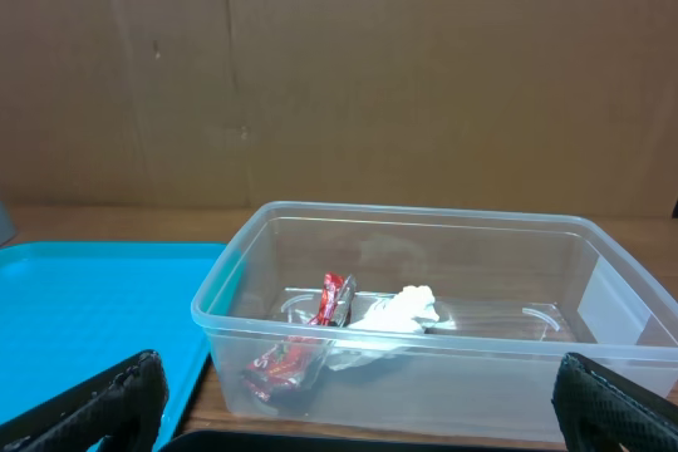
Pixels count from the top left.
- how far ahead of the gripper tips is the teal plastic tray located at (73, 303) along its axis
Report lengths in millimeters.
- 270 mm
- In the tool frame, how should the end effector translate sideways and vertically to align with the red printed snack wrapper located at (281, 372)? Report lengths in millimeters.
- left: 52 mm and down: 131 mm
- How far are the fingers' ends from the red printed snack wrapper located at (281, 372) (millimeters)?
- 194 mm
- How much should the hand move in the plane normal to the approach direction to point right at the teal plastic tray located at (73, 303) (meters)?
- left: 0.294 m and down: 0.175 m
